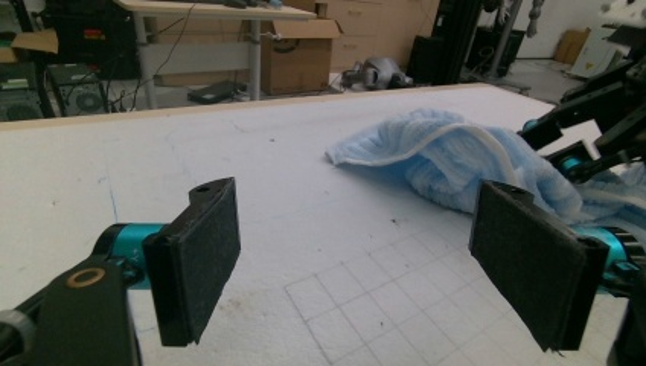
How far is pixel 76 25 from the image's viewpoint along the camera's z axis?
193.4 cm

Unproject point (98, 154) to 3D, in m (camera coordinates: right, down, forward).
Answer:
(-0.189, -0.024, 0.276)

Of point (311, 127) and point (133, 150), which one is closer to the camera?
point (133, 150)

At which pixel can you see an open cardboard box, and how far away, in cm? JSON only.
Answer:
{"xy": [294, 52], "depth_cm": 235.8}

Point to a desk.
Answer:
(206, 12)

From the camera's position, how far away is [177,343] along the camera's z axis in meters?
0.07

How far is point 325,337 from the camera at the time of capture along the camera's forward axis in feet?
0.52

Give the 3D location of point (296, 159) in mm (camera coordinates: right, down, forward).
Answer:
(-25, -22, 307)

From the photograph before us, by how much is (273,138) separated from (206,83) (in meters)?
2.25

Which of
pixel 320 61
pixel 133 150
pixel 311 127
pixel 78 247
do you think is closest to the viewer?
pixel 78 247

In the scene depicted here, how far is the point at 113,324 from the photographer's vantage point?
5.0 centimetres

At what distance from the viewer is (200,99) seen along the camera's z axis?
2158 millimetres

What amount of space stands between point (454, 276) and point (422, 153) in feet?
0.33

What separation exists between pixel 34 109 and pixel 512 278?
1554 mm

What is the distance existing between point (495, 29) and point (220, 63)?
2.88 metres

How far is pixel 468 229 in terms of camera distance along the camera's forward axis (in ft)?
0.80

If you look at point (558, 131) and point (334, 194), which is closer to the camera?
point (334, 194)

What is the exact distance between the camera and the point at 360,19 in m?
2.76

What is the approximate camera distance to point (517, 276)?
8.1cm
